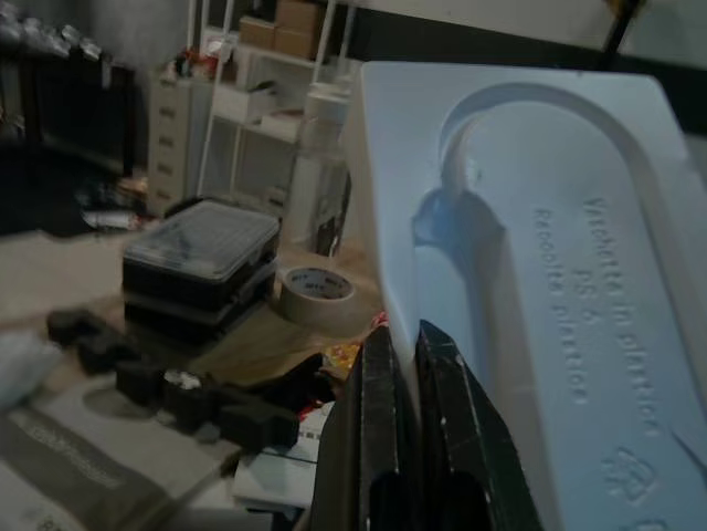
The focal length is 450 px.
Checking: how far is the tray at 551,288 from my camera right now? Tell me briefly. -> Around 11.7 centimeters.
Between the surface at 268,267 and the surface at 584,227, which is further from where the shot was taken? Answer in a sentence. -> That's the surface at 268,267.
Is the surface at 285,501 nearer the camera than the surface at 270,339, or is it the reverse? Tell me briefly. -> the surface at 285,501
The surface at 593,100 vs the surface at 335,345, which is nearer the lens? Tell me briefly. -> Looks like the surface at 593,100.
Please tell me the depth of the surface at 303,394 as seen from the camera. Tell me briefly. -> 33.5 centimeters from the camera.
